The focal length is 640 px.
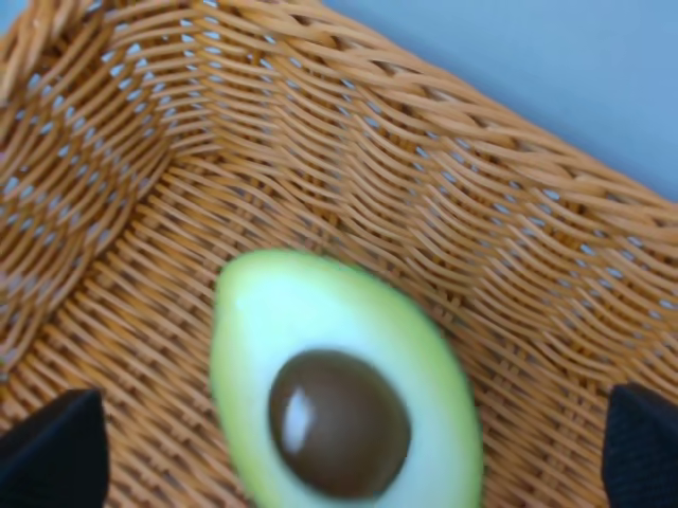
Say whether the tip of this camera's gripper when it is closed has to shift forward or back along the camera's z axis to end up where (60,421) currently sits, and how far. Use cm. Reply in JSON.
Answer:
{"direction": "back", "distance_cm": 1.9}

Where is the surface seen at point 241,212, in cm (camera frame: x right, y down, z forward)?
(-3.2, -1.6, 21.2)

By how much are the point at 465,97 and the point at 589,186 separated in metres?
0.037

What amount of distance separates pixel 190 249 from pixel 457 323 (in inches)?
3.53

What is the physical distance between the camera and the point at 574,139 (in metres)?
0.182

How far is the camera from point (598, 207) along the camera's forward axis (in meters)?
0.155

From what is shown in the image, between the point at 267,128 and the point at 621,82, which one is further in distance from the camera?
the point at 267,128

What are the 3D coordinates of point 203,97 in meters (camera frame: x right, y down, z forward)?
(-0.041, -0.050, 0.198)

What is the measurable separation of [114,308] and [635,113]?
16.1cm

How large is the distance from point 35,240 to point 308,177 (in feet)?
0.272

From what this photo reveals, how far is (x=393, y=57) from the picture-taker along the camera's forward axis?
0.535ft

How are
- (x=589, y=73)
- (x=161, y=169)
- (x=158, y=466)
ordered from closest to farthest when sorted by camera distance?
(x=589, y=73) → (x=158, y=466) → (x=161, y=169)

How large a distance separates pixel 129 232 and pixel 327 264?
8.4 cm

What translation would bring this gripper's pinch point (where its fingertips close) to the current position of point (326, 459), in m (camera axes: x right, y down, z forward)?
(-0.007, 0.014, 0.022)

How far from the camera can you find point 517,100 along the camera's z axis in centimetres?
18.1

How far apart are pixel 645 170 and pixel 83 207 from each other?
163mm

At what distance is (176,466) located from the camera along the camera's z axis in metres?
0.191

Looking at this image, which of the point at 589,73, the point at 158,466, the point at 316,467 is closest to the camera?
the point at 316,467

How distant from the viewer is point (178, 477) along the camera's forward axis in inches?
7.46

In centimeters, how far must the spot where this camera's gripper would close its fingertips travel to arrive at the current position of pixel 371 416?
2.2

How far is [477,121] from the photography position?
0.163 m

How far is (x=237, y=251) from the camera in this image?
207 millimetres

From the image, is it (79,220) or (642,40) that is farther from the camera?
(79,220)

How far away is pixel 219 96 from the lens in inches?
7.73

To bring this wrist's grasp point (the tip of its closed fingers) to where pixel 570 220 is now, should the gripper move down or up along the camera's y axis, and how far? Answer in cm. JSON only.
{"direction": "up", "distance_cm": 4.0}

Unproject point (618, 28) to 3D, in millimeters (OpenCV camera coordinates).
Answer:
(64, -53, 148)
